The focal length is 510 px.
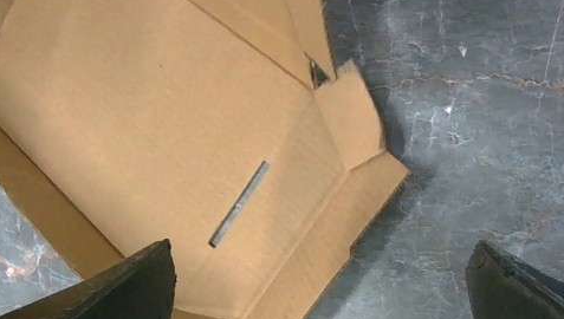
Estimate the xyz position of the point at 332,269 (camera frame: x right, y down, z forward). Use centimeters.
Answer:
(2.1, 4.6, 20.8)

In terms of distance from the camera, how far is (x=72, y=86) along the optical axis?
0.969ft

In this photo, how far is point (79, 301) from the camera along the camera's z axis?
0.099m

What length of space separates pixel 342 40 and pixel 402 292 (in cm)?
11.2

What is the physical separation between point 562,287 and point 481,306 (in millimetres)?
32

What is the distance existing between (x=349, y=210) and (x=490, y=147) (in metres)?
0.062

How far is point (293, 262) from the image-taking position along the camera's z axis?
226 millimetres

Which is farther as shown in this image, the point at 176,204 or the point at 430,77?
the point at 176,204

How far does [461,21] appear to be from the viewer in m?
0.204

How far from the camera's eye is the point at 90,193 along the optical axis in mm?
286

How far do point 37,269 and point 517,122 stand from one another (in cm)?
26.9

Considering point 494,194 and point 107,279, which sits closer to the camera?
point 107,279

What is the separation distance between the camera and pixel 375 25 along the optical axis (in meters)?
0.221

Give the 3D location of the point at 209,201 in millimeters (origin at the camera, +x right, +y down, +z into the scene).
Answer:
(-34, 21, 250)

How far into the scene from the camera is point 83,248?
0.265 m

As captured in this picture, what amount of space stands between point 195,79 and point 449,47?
122mm

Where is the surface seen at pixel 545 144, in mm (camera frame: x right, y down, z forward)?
(100, -6, 186)

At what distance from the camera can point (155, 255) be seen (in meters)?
0.133

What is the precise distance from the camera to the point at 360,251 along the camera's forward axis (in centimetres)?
21.6

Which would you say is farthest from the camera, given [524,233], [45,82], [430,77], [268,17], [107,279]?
[45,82]

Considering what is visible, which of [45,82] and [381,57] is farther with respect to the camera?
[45,82]

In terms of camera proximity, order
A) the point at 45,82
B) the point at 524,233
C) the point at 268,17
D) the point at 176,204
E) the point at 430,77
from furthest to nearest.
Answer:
1. the point at 45,82
2. the point at 176,204
3. the point at 268,17
4. the point at 430,77
5. the point at 524,233
